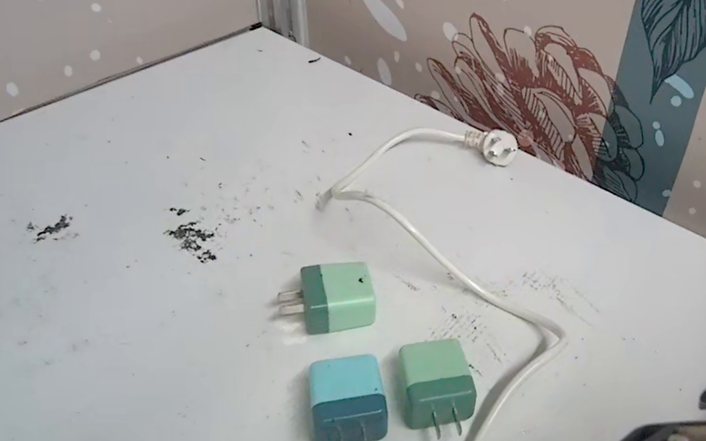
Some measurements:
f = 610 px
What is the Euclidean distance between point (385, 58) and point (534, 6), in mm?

Around 217 mm, point to point.

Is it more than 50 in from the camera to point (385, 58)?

no

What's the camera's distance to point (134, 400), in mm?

400 mm, roughly.

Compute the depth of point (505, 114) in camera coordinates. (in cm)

That's 67.7 cm.

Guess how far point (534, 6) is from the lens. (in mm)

Roughly 591 mm from the viewpoint.

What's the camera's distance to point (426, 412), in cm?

36.5 cm from the camera.

